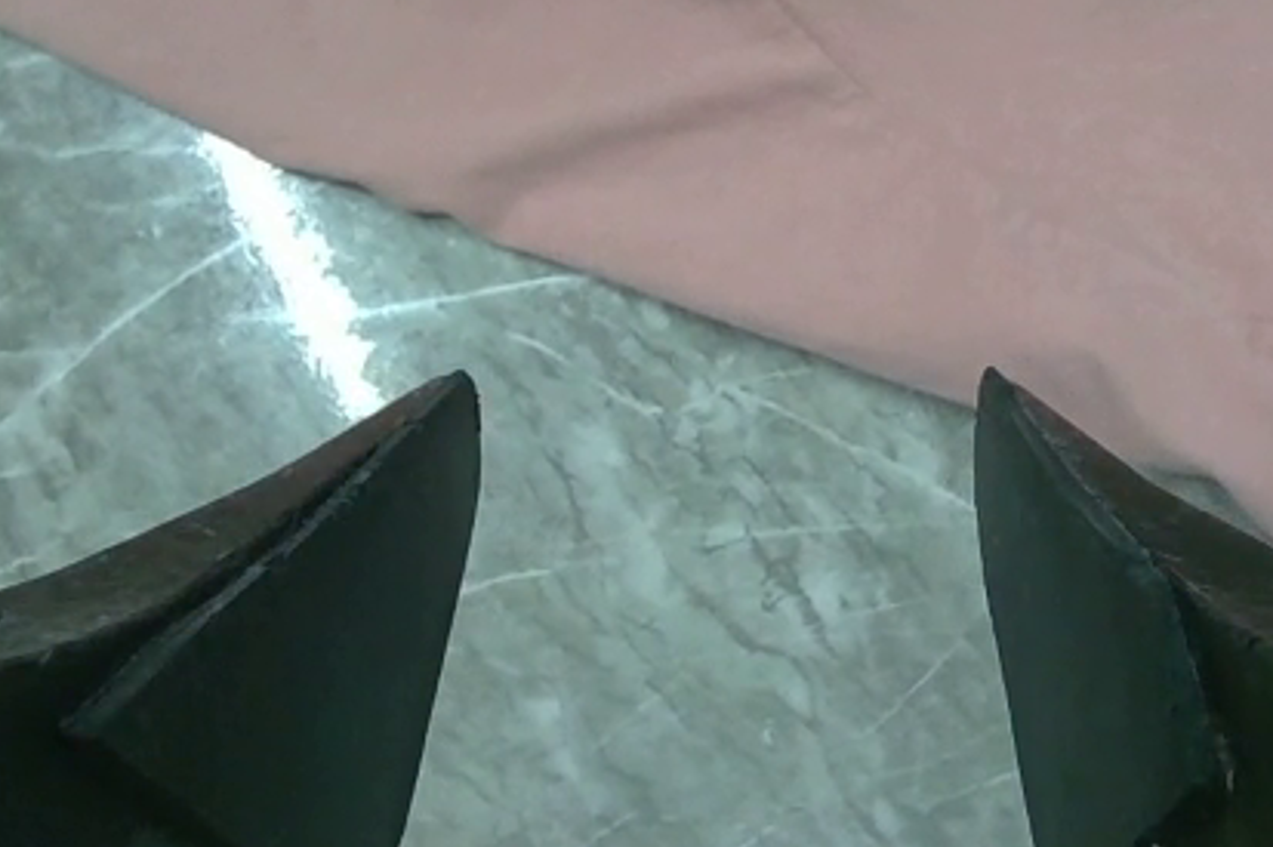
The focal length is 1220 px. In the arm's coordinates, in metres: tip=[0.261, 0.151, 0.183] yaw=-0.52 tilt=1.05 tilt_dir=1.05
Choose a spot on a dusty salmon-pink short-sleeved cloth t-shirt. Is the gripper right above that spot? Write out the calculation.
Dusty salmon-pink short-sleeved cloth t-shirt: at (1126, 16)
Going straight down, the gripper lands at: (748, 441)
Offset right in the picture ≈ 0.104 m
Offset up in the picture ≈ 0.117 m
Picture right, in the arm's axes = (cos(yaw), sin(yaw)) = (cos(-0.52), sin(-0.52)) = (0.868, -0.497)
Picture up, in the arm's axes = (-sin(yaw), cos(yaw)) = (0.497, 0.868)
Move = offset right × picture right + offset up × picture up = 0.104 × (0.868, -0.497) + 0.117 × (0.497, 0.868) = (0.148, 0.050) m
Target = tip + move = (0.261, 0.151) + (0.148, 0.050) = (0.409, 0.201) m
Length of the move = √(0.148² + 0.050²) = 0.156 m
Lined up (within 0.02 m)? 0.156 ≥ 0.02, so no
